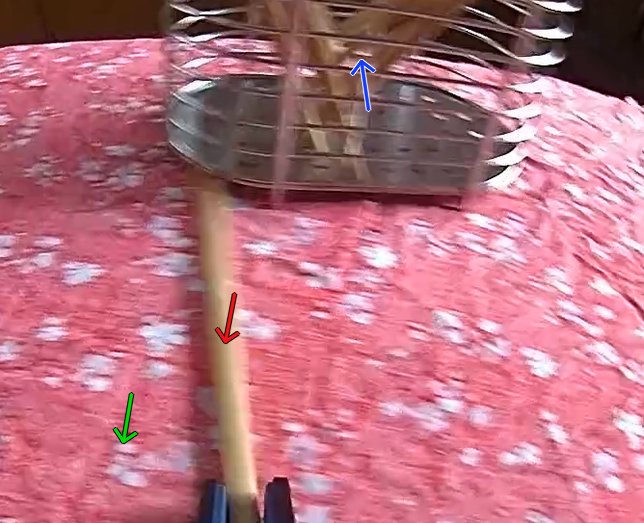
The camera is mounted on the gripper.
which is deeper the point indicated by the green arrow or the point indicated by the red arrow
The point indicated by the red arrow
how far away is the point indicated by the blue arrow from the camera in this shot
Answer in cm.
About 20.0 centimetres
